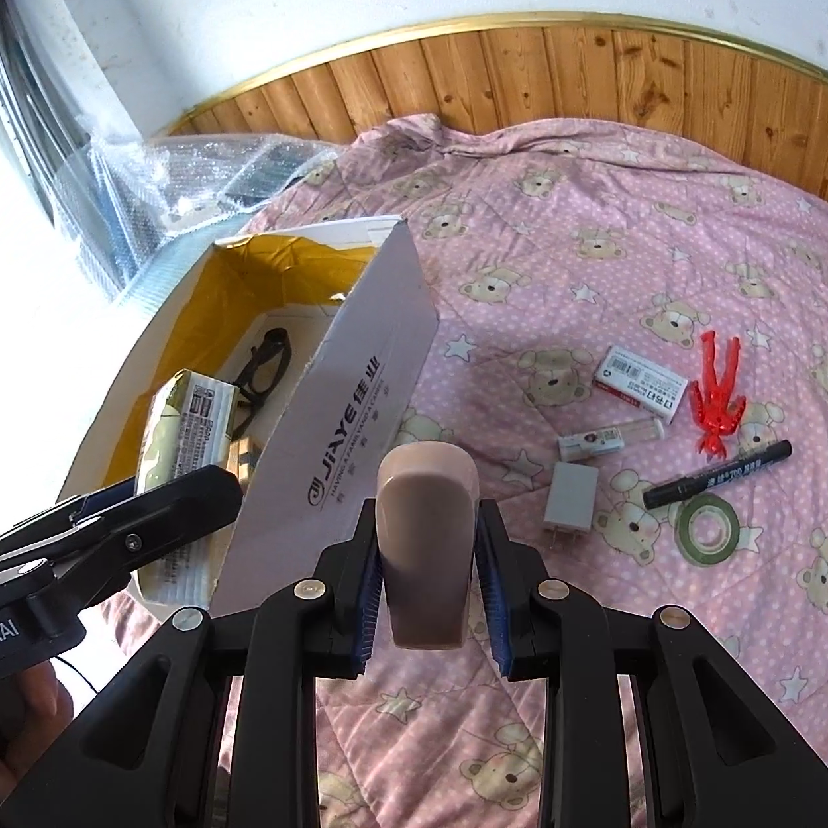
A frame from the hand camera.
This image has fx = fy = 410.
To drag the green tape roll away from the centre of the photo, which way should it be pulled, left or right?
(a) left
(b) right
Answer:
b
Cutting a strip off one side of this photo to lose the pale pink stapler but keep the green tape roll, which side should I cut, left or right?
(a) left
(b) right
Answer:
a
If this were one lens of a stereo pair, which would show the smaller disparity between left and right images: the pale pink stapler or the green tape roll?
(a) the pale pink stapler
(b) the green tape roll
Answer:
b
